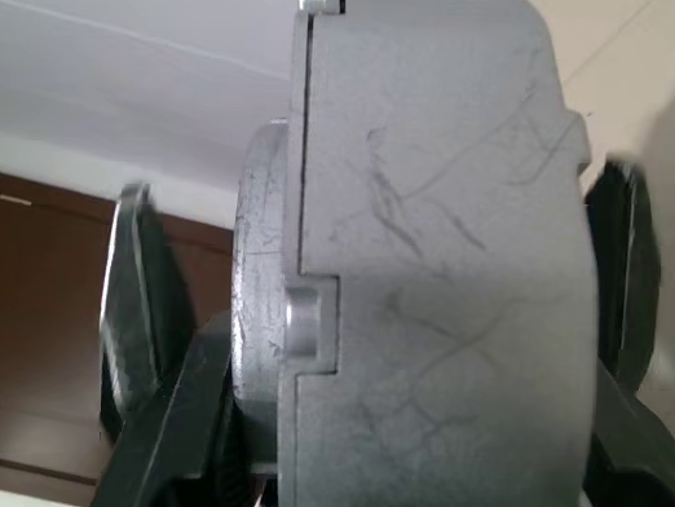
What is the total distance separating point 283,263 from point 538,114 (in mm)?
36

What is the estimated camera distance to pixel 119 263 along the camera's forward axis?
0.252 ft

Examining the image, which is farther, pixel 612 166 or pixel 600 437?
pixel 612 166

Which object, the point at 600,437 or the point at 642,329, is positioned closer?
the point at 600,437

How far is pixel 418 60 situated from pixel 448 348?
36 mm

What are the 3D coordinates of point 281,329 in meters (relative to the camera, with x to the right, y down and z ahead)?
(-0.007, 0.010, 0.065)

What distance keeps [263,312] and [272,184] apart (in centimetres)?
1.9

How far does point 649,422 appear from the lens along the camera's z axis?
6.7cm

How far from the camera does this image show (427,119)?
62mm

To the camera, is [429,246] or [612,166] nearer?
[429,246]

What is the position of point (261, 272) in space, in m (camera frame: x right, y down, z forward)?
(-0.010, 0.003, 0.068)

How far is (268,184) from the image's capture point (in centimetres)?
7.3

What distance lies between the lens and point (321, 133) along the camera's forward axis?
2.38 inches

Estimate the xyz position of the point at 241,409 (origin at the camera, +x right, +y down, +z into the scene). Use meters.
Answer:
(-0.012, 0.020, 0.065)

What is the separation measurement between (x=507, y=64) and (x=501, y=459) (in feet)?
0.16

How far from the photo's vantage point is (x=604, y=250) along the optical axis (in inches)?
3.43

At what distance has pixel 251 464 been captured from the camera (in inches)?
2.62

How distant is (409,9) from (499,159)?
25 millimetres

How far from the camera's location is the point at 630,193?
87 millimetres

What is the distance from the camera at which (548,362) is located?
56mm

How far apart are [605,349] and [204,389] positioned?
64mm
